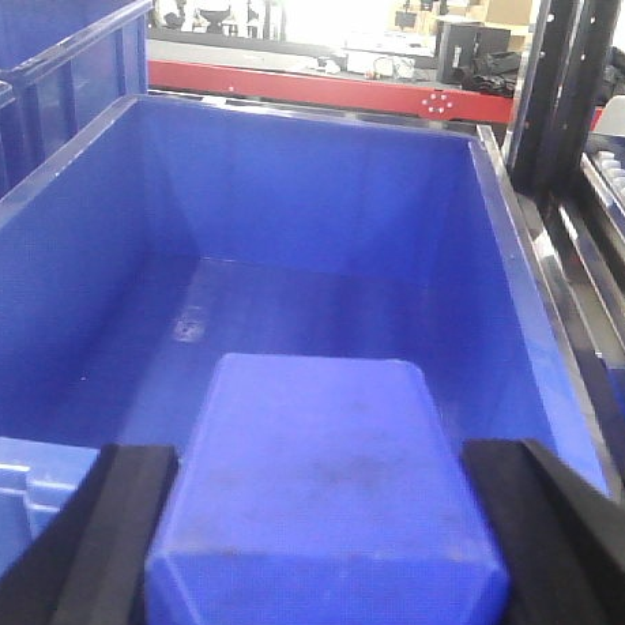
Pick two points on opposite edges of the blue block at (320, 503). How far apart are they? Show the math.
True size: about 3.8 cm
Edge pixels: (168, 503), (475, 503)
Size in the image = 475 - 168 = 307 px
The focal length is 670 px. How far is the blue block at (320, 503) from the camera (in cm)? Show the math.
Depth = focal length * true size / size in the image = 670 * 3.8 / 307 = 8.3 cm
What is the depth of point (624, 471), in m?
0.512
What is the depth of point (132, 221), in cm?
66.4
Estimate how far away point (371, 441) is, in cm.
9.4
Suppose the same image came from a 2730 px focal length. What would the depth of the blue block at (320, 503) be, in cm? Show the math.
Depth = focal length * true size / size in the image = 2730 * 3.8 / 307 = 33.8 cm
